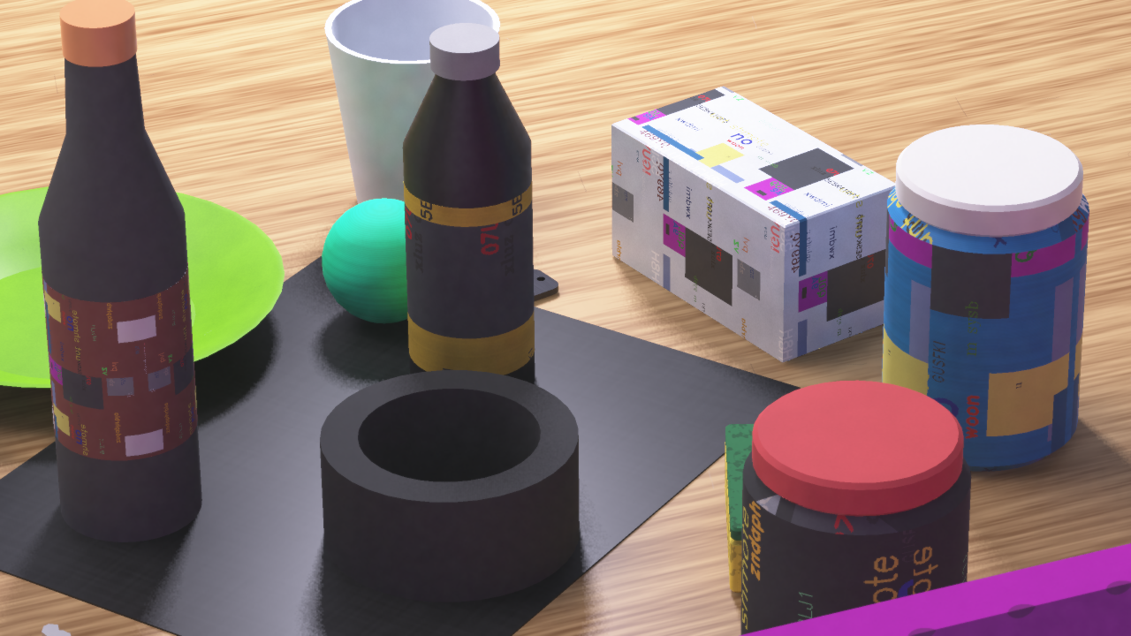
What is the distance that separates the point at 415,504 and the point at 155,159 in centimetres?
17.6

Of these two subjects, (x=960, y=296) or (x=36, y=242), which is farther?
(x=36, y=242)

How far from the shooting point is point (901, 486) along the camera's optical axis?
1.644 metres

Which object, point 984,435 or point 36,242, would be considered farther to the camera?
point 36,242

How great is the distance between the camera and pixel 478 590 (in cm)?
176.5

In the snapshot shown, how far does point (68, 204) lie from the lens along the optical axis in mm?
1743

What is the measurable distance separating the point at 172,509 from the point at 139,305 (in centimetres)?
10.1

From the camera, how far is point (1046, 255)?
5.912 ft

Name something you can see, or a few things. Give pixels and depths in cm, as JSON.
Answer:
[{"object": "box", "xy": [751, 222], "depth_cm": 192.3}]

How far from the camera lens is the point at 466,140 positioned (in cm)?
184.4

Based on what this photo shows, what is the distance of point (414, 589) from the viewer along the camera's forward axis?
176.6cm

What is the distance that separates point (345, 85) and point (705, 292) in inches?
7.88

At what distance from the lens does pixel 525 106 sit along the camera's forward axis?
2.166 metres

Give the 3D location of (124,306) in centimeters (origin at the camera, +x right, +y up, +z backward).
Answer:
(-17.9, 0.5, -175.5)

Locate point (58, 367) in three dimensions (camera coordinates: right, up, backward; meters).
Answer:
(-0.209, -0.020, -1.781)

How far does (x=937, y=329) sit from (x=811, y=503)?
0.630 feet

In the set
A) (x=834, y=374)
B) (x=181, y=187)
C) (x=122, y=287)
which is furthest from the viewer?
(x=181, y=187)

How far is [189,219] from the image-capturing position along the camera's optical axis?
2.022 meters
